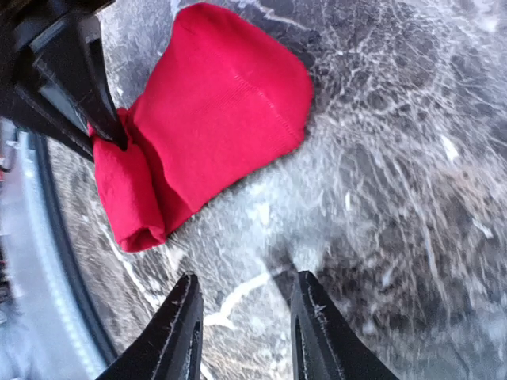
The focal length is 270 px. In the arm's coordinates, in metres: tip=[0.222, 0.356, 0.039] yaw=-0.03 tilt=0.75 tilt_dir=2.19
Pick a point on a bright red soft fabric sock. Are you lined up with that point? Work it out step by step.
Bright red soft fabric sock: pixel (223, 108)
Spot straight below the gripper: (284, 263)
Error right in the picture ≈ -0.021 m
Error up in the picture ≈ 0.061 m
Picture right, in the arm's axes = (cos(yaw), sin(yaw)) = (cos(-0.03), sin(-0.03)) = (1.000, -0.030)
Picture up, in the arm's axes = (-sin(yaw), cos(yaw)) = (0.030, 1.000)
Move = error right · picture right + error up · picture up = -0.021 · (1.000, -0.030) + 0.061 · (0.030, 1.000) = (-0.019, 0.062) m
New position = tip + move = (0.222, 0.356) + (-0.019, 0.062) = (0.203, 0.418) m
Length of the move = √((-0.019)² + 0.062²) = 0.065 m
Lined up (within 0.02 m)? 0.065 ≥ 0.02, so no
